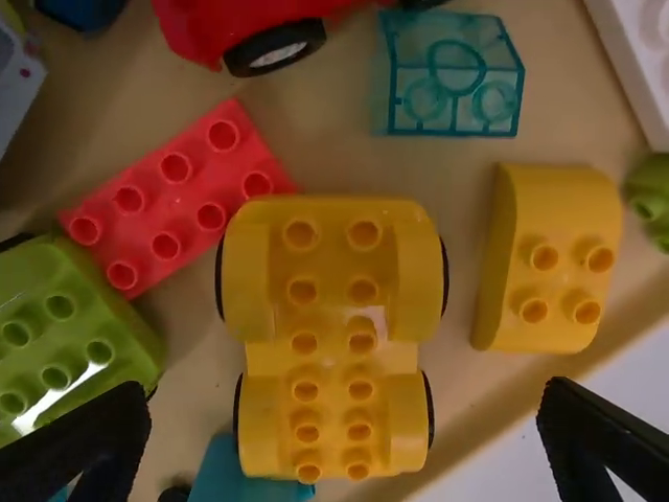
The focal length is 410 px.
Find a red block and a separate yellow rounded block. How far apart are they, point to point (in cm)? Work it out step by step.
Red block: at (179, 192), depth: about 11.8 cm
Separate yellow rounded block: at (563, 256), depth: about 11.7 cm
Offset in the image plane: about 11.3 cm
Depth offset = 11.8 - 11.7 = 0.1 cm
Total distance = sqrt(offset in the image plane^2 + depth offset^2) = sqrt(11.3^2 + 0.1^2) = 11.3 cm
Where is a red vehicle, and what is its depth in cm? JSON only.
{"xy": [235, 31], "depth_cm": 9.0}
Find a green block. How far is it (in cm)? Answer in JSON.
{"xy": [68, 335], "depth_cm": 11.5}
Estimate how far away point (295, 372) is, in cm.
12.2
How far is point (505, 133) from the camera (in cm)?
10.1
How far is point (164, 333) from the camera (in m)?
0.14
